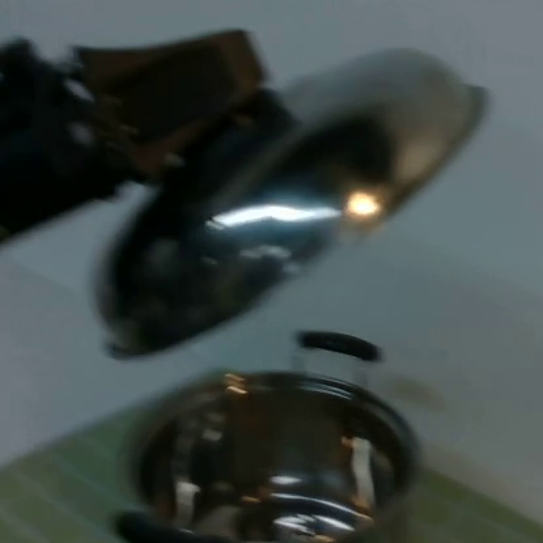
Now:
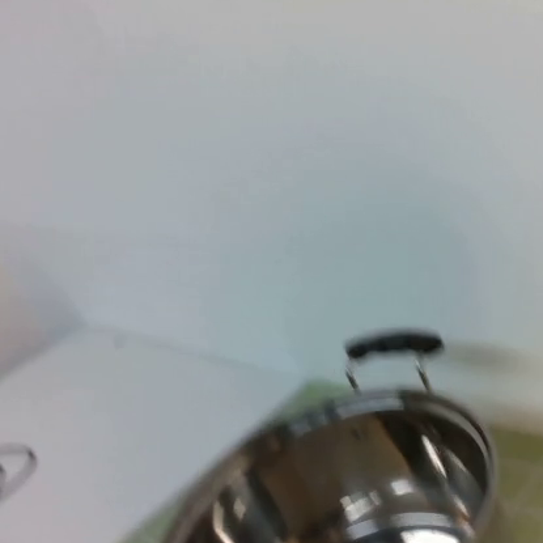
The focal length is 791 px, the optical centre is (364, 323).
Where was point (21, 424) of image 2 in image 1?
out of view
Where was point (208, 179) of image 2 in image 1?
hidden
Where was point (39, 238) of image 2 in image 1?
hidden
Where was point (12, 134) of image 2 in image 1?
hidden
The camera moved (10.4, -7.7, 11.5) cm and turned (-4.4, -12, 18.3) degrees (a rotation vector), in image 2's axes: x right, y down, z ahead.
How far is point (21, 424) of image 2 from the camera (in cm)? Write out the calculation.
In image 1: out of view, so can't triangulate
Depth ≈ 103.7 cm
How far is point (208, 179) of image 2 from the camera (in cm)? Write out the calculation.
In image 1: hidden, so can't triangulate
Depth ≈ 80.1 cm
